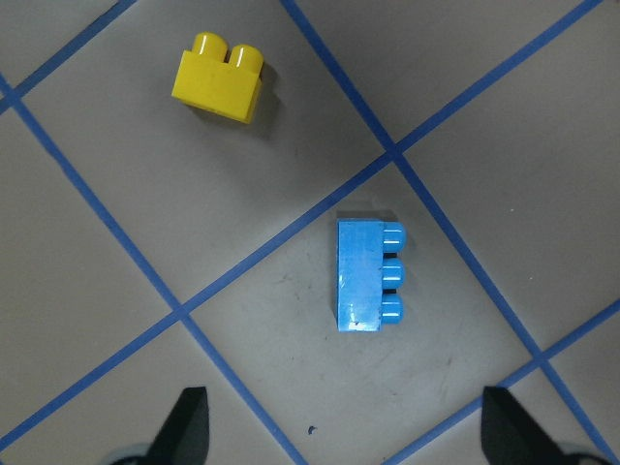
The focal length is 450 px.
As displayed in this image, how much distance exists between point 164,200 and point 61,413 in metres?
0.230

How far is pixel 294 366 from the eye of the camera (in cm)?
42.1

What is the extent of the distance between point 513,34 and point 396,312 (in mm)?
259

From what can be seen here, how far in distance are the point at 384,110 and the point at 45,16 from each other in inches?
11.89

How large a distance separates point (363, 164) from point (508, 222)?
0.461 ft

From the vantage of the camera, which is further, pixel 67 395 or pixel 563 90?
pixel 67 395

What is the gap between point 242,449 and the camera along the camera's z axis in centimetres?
43.1

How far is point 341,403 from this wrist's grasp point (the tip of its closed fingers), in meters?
0.285

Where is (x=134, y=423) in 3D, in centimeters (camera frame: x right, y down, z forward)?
(-17.0, 18.1, 42.9)

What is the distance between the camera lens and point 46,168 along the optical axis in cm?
39.8

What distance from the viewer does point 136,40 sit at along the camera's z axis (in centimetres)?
38.5

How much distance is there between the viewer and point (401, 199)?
402 millimetres

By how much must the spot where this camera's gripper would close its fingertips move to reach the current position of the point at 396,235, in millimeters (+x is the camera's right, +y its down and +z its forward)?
(59, -56, 219)

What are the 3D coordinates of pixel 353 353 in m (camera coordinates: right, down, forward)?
(0.038, 0.111, 0.420)

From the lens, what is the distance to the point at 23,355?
41.9 cm

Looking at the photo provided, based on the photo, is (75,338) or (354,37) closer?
(354,37)

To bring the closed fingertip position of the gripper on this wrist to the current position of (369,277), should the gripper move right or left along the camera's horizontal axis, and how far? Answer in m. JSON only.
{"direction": "right", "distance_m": 0.036}

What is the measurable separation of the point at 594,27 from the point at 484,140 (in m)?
0.132

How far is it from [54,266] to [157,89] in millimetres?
186

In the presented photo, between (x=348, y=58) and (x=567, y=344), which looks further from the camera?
(x=567, y=344)

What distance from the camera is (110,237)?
0.406 m

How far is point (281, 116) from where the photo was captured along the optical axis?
39.3 cm

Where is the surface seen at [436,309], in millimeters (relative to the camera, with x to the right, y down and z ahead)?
(114, 69, 415)

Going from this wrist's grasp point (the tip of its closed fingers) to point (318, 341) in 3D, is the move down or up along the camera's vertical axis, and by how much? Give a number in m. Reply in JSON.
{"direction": "down", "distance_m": 0.042}

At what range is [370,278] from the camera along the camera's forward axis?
0.379 metres
